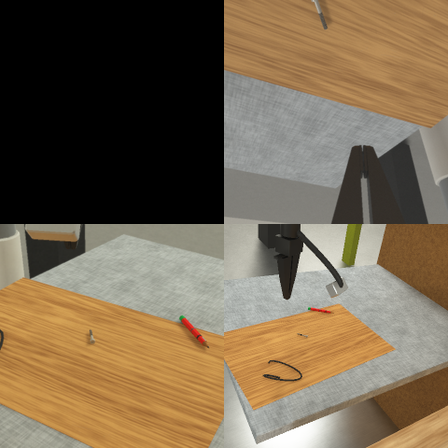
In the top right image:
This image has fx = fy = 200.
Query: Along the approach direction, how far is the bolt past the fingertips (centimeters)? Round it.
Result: 12
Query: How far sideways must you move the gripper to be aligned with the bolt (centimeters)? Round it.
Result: 3 left
